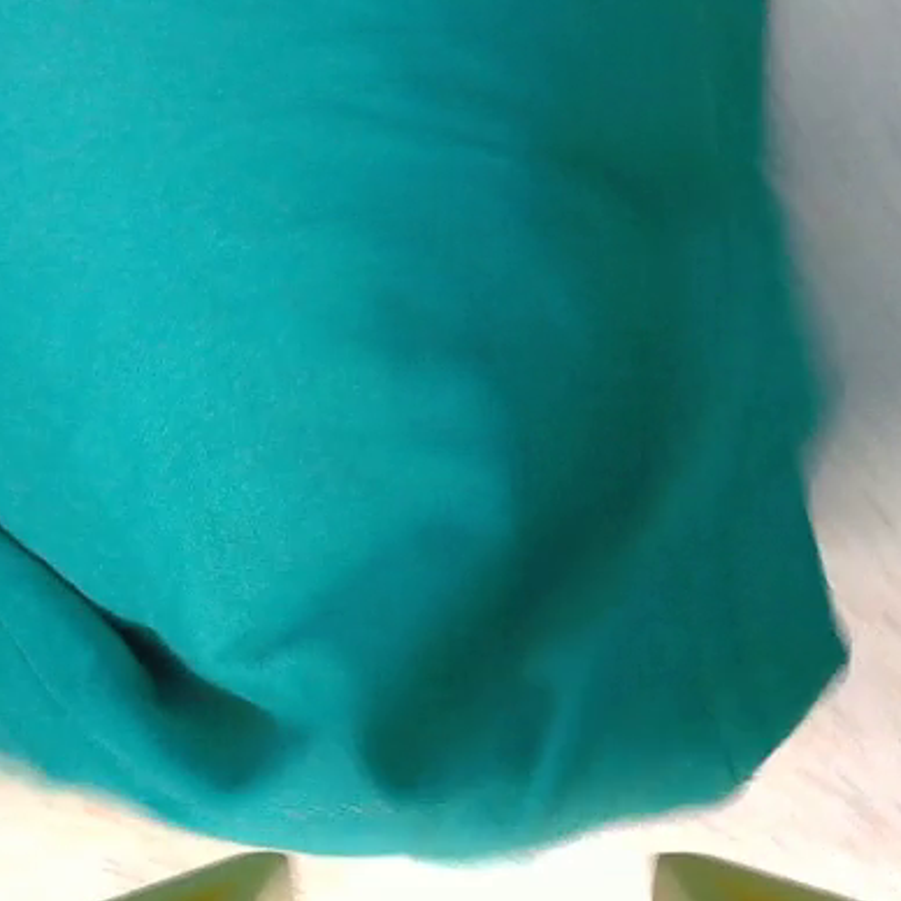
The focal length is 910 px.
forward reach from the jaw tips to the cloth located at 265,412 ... 0.154 m.
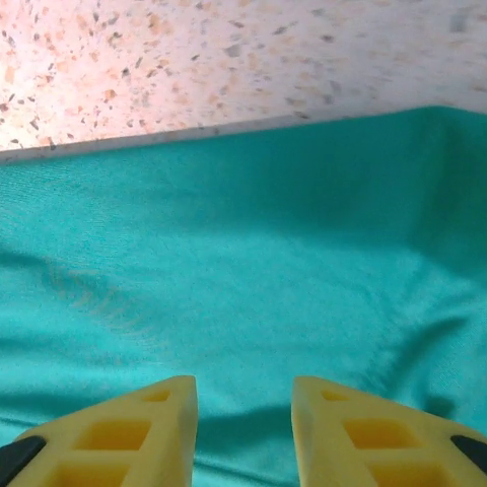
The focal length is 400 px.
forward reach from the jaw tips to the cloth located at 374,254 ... 0.044 m.
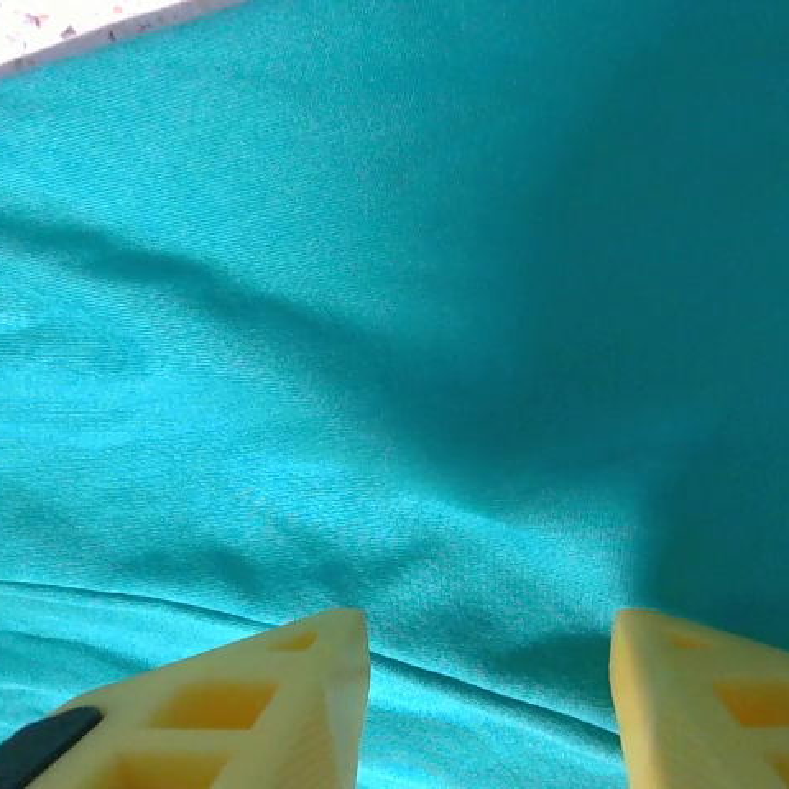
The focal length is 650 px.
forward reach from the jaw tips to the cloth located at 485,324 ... 0.026 m.
